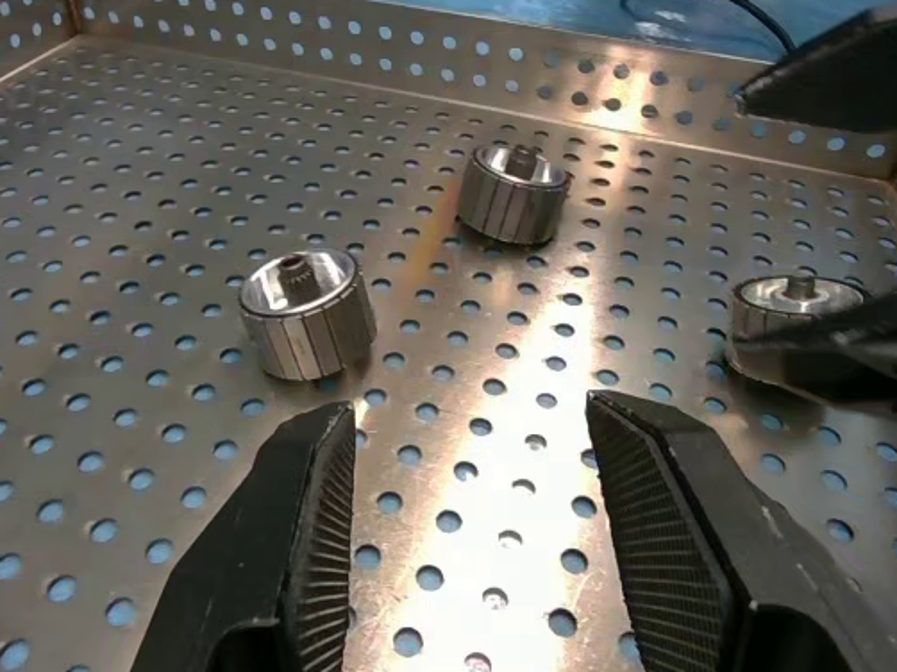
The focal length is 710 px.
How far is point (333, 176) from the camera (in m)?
0.281
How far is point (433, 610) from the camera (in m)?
0.160
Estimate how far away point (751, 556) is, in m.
0.066
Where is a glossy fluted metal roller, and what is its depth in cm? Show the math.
Location: (308, 315)
Edge pixels: (290, 255), (325, 373)
Size in pixels = √((325 - 290)² + (373 - 255)²) = 123 px
Actual size ≈ 3.7 cm
Depth = focal length · actual size / size in pixels = 710 · 3.7 / 123 = 21.4 cm
